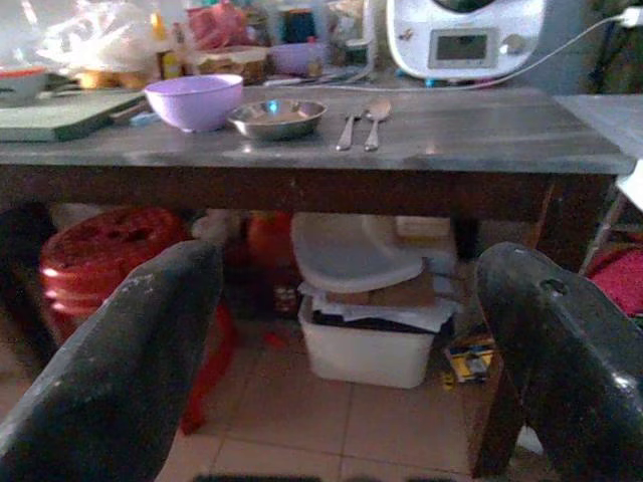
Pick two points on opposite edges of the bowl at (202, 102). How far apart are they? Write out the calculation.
Actual span ≈ 12.2 cm
Edge pixels: (152, 106), (240, 100)
Span in pixels = √((240 − 152)² + (106 − 100)²) = 88 px
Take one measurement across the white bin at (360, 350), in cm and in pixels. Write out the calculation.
Actual span ≈ 29.4 cm
Edge pixels: (305, 334), (425, 370)
Span in pixels = √((425 − 305)² + (370 − 334)²) = 125 px
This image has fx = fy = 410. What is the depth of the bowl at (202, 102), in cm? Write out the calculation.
Depth = focal length × actual span / span in pixels = 410 × 12.2 / 88 = 56.8 cm
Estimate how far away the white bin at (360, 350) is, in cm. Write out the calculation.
Depth = focal length × actual span / span in pixels = 410 × 29.4 / 125 = 96.4 cm
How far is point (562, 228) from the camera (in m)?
0.497
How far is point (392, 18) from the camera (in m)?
0.784
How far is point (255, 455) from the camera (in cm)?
87.3
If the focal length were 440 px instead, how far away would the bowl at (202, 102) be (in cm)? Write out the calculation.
Depth = focal length × actual span / span in pixels = 440 × 12.2 / 88 = 61.0 cm
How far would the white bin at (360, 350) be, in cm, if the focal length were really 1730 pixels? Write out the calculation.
Depth = focal length × actual span / span in pixels = 1730 × 29.4 / 125 = 406.9 cm
